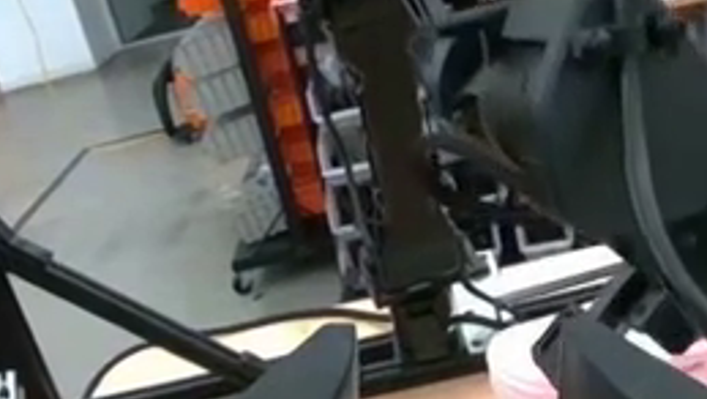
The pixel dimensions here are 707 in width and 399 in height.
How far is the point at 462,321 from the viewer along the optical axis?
81.7 centimetres

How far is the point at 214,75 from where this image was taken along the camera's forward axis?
3101 mm

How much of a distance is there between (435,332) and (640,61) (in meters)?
0.58

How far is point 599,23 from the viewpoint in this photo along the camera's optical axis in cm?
25.8

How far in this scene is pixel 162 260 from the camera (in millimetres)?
3532

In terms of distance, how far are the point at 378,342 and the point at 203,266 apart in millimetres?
2619

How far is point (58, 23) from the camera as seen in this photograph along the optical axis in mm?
5894

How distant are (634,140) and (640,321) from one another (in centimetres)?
13.6

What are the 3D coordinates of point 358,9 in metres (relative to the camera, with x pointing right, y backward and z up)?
(0.004, -0.550, 0.118)

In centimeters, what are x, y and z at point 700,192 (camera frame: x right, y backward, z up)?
(10.5, -26.3, 0.2)

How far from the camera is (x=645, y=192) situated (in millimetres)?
256

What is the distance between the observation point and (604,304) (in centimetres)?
38.1

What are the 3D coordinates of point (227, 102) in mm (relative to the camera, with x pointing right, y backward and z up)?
(-443, -3139, 343)

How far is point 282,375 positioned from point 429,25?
23.6 cm

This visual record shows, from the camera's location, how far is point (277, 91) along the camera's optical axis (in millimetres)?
2989

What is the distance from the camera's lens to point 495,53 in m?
0.30
